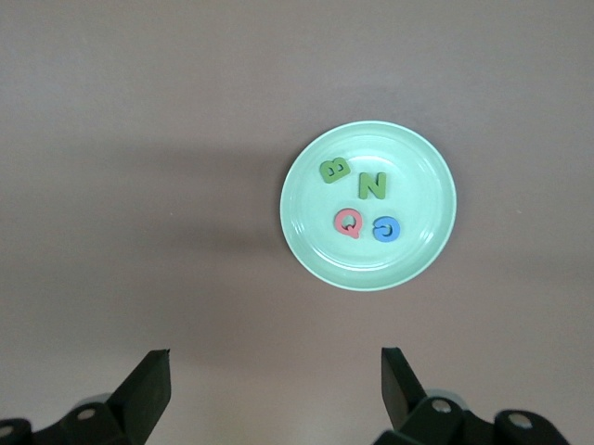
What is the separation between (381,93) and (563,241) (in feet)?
0.92

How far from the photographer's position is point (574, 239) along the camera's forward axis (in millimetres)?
423

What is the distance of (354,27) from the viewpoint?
1.240 feet

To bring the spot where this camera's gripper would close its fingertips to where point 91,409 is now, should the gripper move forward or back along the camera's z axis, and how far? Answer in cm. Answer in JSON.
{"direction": "back", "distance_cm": 5.9}

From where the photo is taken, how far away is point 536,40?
0.37m

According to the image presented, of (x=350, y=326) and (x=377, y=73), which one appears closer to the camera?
(x=377, y=73)

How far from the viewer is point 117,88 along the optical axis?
40.7 cm

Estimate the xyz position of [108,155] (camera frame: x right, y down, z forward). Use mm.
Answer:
(-229, -83, 428)

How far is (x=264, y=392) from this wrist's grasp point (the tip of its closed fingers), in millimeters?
388

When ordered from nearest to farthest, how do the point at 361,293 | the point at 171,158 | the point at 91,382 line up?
the point at 171,158 → the point at 361,293 → the point at 91,382

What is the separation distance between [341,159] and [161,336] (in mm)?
339

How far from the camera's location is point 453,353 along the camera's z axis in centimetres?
47.2

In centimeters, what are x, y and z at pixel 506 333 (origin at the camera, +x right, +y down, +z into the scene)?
(26.7, 14.1, 46.0)

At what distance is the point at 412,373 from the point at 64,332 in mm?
534

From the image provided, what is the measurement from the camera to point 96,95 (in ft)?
1.35

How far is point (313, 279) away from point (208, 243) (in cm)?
14.0

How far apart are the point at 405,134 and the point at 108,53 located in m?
0.34

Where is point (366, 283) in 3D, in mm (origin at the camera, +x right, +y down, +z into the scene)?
(80, 71, 433)

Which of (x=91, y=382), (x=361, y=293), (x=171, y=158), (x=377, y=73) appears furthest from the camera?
(x=91, y=382)

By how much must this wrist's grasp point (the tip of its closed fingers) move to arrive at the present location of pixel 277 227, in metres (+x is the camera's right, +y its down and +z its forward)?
(-0.015, -0.055, 0.277)

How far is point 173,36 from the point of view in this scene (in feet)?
1.28

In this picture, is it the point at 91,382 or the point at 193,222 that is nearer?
the point at 193,222

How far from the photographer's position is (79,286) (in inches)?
18.79

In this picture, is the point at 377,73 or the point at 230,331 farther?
the point at 230,331

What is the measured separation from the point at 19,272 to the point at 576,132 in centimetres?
70.6

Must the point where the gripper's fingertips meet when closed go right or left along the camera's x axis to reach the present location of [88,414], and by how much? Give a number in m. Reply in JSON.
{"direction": "left", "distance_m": 0.049}

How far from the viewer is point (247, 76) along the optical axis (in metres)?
0.40
